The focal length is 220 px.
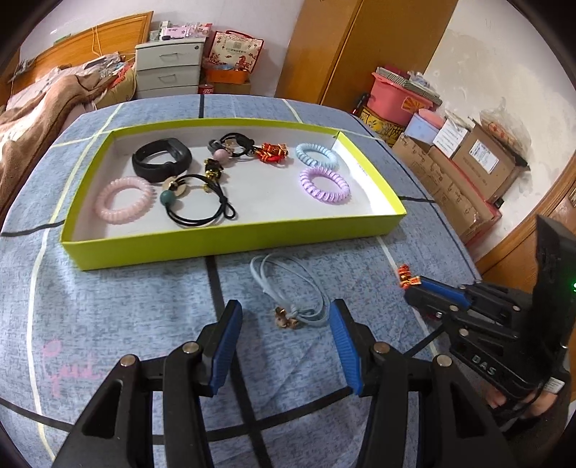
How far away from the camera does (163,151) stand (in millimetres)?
194

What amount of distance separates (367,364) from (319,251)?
4.34 inches

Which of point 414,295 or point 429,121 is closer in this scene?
point 414,295

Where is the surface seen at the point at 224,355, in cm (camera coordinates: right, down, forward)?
(-2.5, 4.4, 8.1)

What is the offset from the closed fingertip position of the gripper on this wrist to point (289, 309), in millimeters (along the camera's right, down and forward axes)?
(3, 5, 9)

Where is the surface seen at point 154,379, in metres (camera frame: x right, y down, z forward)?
(-0.049, 0.050, 0.062)

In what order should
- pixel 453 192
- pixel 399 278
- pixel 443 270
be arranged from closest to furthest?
pixel 399 278
pixel 443 270
pixel 453 192

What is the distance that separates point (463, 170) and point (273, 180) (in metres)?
0.89

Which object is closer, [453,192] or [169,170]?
[169,170]

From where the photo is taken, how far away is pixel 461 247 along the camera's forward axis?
24.8 cm

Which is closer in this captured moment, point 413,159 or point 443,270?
point 443,270

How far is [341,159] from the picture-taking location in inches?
10.52

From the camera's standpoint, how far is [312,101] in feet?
3.20

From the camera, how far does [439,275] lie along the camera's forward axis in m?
0.20

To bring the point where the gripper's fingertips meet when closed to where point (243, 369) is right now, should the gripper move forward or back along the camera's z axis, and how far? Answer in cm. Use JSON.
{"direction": "back", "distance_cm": 2.2}

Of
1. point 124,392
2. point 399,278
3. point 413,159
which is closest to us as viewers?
point 124,392

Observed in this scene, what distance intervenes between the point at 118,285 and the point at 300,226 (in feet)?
0.42

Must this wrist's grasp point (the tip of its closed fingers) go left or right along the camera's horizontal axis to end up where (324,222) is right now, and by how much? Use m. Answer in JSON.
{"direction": "right", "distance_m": 0.028}

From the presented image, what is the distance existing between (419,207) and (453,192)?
0.43 metres

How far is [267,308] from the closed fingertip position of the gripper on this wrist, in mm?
12

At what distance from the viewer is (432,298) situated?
145 mm

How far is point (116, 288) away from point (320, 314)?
138mm

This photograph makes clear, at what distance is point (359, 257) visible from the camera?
0.18 meters

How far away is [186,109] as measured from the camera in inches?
10.36

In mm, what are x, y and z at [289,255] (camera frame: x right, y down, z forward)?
(3, 6, 162)

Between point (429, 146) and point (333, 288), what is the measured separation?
92.1 centimetres

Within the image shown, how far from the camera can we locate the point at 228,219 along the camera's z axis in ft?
0.54
